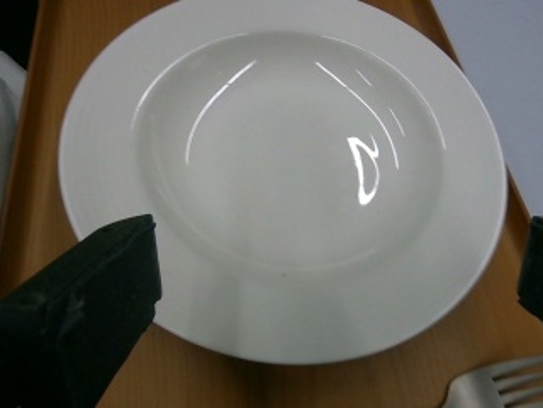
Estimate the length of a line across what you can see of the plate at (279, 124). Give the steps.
Actual span ~ 20.3 cm
Edges: (60, 181), (504, 181)
Apparent span = 504 - 60 = 444 px
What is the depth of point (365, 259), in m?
0.17
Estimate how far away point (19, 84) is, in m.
0.25
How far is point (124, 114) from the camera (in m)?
0.18
